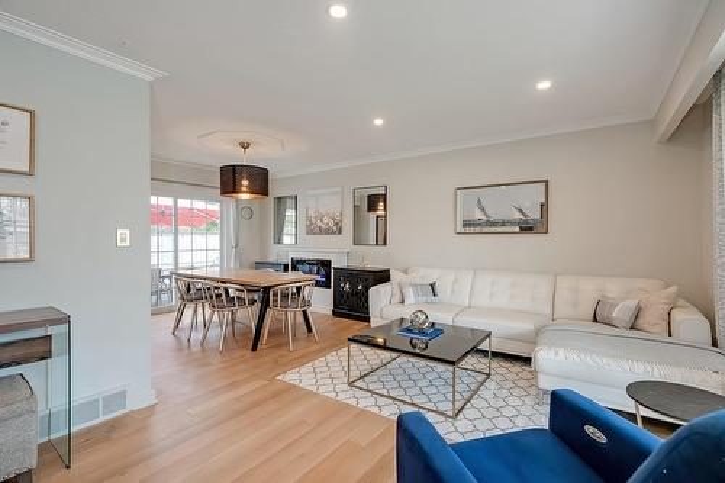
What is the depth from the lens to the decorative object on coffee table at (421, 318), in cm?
315.8
